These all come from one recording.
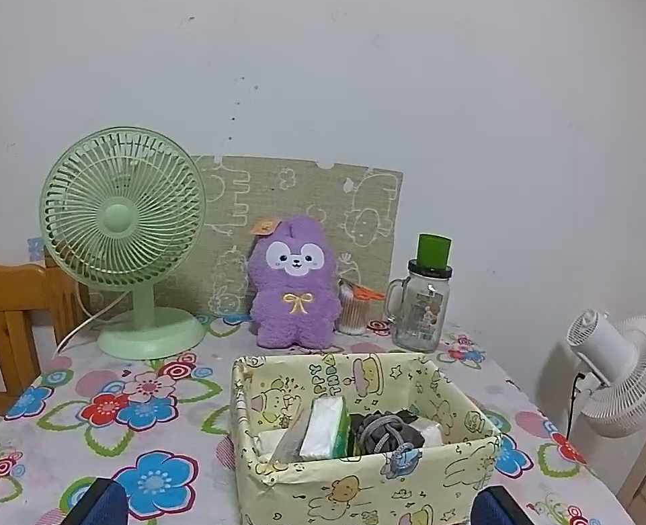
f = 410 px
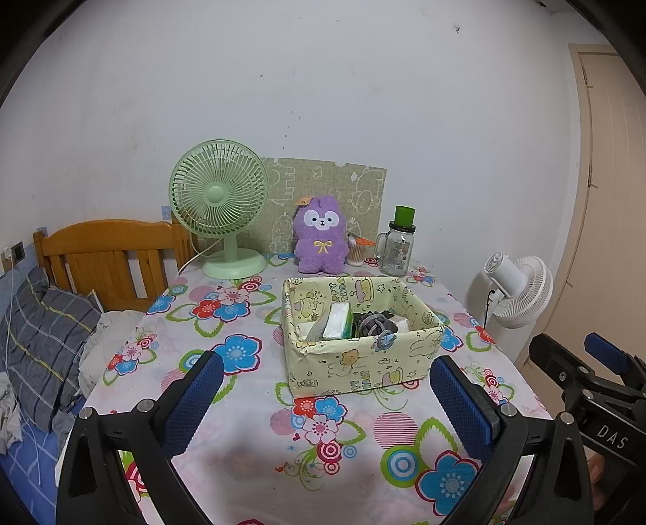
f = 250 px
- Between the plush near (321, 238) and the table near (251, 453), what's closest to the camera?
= table
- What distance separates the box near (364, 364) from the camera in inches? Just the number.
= 10.9
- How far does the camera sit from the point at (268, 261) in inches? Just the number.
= 27.1
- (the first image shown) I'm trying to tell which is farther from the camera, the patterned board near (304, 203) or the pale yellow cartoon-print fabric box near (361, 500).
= patterned board
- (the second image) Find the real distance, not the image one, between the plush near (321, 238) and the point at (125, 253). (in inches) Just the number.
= 27.4
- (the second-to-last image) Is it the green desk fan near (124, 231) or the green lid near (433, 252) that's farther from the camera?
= green lid
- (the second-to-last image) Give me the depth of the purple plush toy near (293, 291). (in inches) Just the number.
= 24.6
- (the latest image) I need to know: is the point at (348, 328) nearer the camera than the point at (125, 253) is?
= yes
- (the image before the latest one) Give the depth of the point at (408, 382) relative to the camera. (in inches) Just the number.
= 16.2
